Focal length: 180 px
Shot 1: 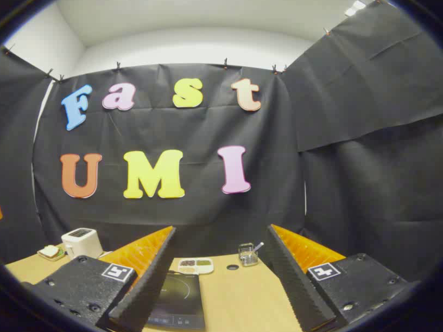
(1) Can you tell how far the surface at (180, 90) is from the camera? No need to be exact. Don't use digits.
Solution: Forty-two inches.
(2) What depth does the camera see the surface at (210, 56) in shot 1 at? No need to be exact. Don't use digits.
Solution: Forty-eight inches.
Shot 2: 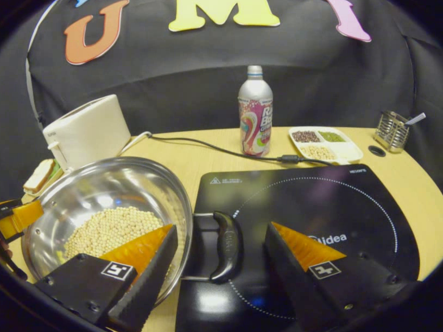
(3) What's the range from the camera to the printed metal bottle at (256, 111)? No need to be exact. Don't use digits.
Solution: Eleven inches.
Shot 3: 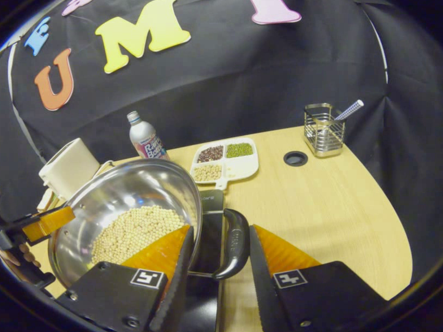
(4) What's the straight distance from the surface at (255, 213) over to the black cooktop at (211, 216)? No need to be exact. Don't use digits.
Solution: Three inches.
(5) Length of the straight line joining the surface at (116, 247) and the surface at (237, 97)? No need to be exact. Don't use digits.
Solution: Twenty-two inches.
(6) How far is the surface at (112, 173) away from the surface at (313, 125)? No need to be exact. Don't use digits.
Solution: Sixteen inches.
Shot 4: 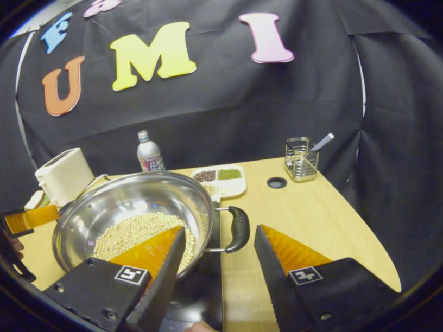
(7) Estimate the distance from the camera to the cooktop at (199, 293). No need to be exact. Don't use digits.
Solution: Six inches.
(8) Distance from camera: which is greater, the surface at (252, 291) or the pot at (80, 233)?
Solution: The pot at (80, 233).
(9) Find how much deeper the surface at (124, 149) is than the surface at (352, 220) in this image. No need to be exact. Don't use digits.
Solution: Sixteen inches.
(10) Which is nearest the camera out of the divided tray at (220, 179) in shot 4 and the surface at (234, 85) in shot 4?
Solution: The divided tray at (220, 179) in shot 4.
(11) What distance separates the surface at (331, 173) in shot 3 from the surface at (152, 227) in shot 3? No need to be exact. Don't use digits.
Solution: Thirteen inches.
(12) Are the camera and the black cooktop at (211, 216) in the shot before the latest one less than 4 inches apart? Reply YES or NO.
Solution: NO.
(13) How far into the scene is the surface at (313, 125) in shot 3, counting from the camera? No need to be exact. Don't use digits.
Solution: Thirteen inches.
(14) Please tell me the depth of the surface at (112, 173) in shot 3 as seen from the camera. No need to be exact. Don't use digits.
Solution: Eleven inches.
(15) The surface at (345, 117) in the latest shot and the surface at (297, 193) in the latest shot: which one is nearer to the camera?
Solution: The surface at (297, 193) in the latest shot.
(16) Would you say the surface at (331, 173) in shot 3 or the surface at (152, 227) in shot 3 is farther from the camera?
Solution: The surface at (331, 173) in shot 3.
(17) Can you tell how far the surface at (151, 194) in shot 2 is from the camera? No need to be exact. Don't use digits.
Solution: Nine inches.
